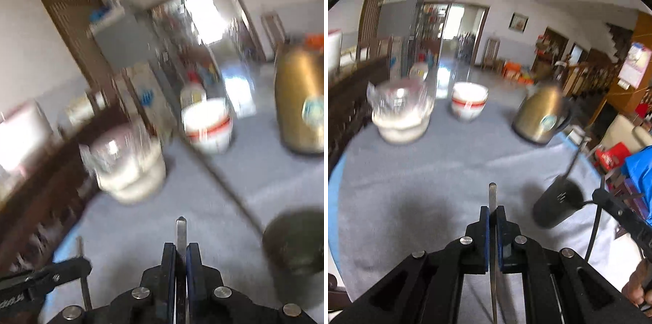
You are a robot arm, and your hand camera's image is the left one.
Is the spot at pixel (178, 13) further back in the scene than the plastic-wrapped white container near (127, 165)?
Yes.

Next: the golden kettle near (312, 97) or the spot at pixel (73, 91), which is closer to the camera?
The golden kettle near (312, 97) sits closer.

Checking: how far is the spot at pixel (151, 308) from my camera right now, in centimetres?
It's about 6.7 centimetres away.

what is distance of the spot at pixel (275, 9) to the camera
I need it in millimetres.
3118 millimetres or so.

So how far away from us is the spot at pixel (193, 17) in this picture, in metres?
Roughly 3.780 metres.

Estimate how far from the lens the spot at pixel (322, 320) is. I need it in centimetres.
I'd say 14.7 centimetres.

